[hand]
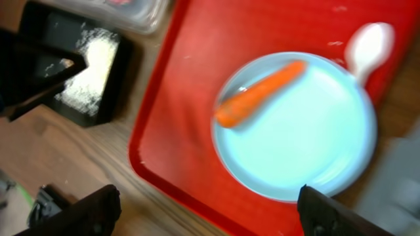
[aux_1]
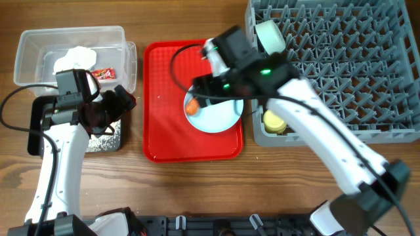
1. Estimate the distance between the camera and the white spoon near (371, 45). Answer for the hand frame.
25.0 centimeters.
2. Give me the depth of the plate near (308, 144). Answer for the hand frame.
27.7 centimeters.
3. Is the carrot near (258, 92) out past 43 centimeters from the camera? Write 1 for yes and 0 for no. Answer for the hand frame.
0
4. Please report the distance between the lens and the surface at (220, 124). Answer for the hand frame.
29.3 centimeters.
